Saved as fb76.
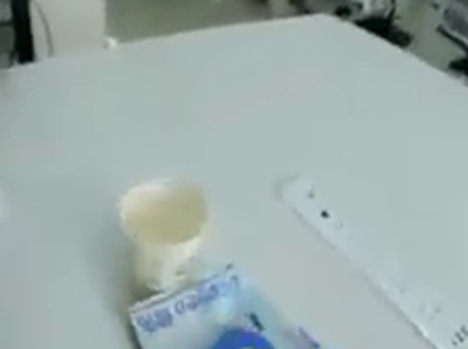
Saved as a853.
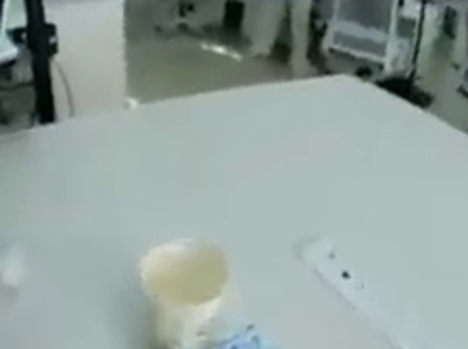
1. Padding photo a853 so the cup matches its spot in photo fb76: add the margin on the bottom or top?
bottom
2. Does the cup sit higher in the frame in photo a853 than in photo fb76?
no
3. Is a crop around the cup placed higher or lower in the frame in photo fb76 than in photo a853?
higher
